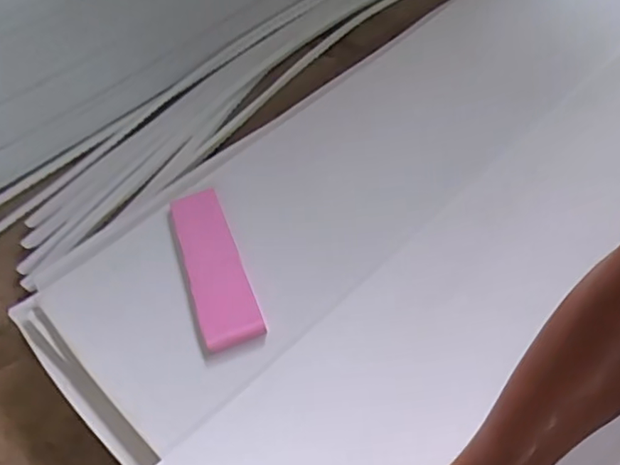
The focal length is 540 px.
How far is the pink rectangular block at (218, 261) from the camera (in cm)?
78.3
